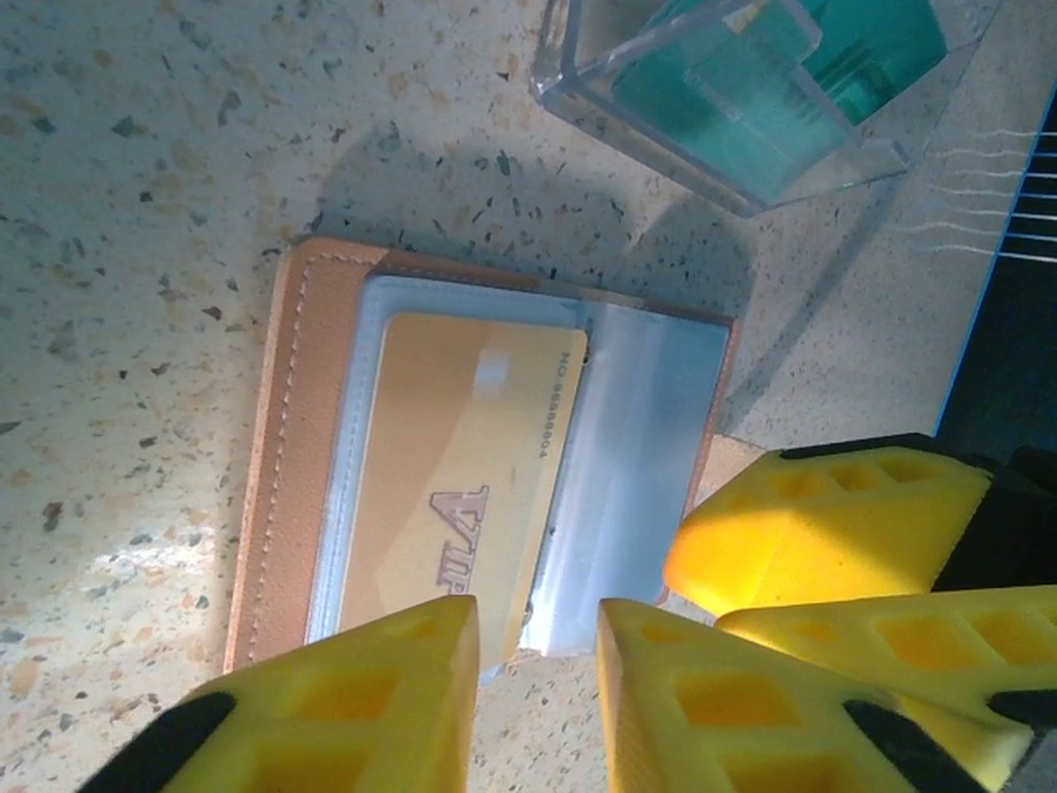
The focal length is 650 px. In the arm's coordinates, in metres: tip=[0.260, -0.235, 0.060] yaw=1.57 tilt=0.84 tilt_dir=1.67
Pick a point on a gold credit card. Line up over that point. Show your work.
Gold credit card: pixel (455, 479)
Going straight down, the gripper lands at: (375, 524)
Gap right in the image ≈ 0.019 m
Gap up in the image ≈ 0.002 m
Image right, in the arm's axes = (cos(yaw), sin(yaw)) = (cos(1.57), sin(1.57)) = (0.001, 1.000)
Image up, in the arm's axes = (-sin(yaw), cos(yaw)) = (-1.000, 0.001)
Move = gap right · image right + gap up · image up = 0.019 · (0.001, 1.000) + 0.002 · (-1.000, 0.001) = (-0.002, 0.019) m
Target = tip + move = (0.260, -0.235) + (-0.002, 0.019) = (0.258, -0.216) m
Distance to move = √((-0.002)² + 0.019²) = 0.019 m
Lined up before the move (within 0.02 m)? 0.019 < 0.02, so yes
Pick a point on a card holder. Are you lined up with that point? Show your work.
Card holder: pixel (298, 479)
Going straight down, the gripper lands at: (375, 524)
Gap right in the image ≈ -0.012 m
Gap up in the image ≈ 0.013 m
Image right, in the arm's axes = (cos(yaw), sin(yaw)) = (cos(1.57), sin(1.57)) = (0.001, 1.000)
Image up, in the arm's axes = (-sin(yaw), cos(yaw)) = (-1.000, 0.001)
Move = gap right · image right + gap up · image up = -0.012 · (0.001, 1.000) + 0.013 · (-1.000, 0.001) = (-0.013, -0.012) m
Target = tip + move = (0.260, -0.235) + (-0.013, -0.012) = (0.247, -0.247) m
Distance to move = √((-0.013)² + (-0.012)²) = 0.018 m
Lined up (within 0.02 m)? 0.018 < 0.02, so yes
